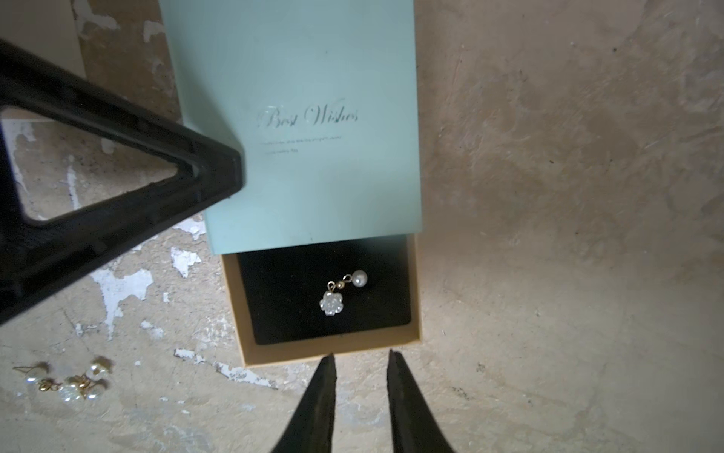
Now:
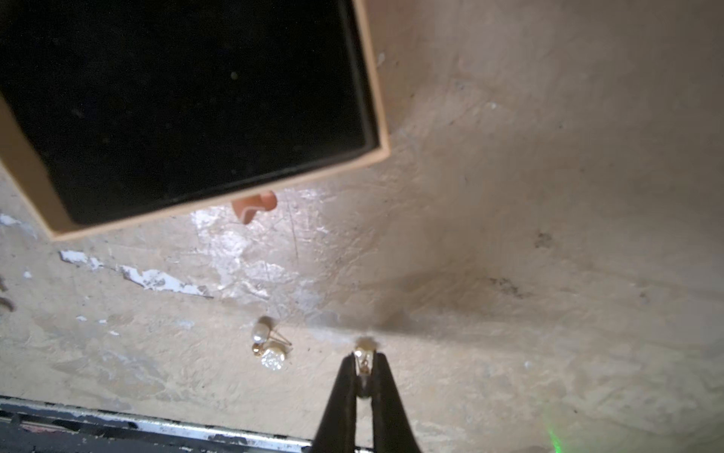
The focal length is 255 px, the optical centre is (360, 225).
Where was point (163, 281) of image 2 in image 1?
[245, 375]
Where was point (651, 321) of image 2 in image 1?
[534, 417]
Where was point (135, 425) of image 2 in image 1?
out of view
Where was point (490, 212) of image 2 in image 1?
[455, 351]
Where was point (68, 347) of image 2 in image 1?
[136, 422]
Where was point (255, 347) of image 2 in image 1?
hidden
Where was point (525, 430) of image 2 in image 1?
out of view
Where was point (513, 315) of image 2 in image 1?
[464, 410]
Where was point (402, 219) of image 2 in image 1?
[409, 350]
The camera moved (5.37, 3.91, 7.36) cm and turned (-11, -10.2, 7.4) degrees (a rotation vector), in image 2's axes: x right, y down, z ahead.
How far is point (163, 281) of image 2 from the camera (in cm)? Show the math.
Same point in image 1: (245, 375)
Lens distortion: small, but non-square pixels can throw off triangulation
Depth: about 11.0 cm
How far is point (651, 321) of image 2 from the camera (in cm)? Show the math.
Same point in image 1: (534, 417)
Lens distortion: small, but non-square pixels can throw off triangulation
Depth: about 10.4 cm
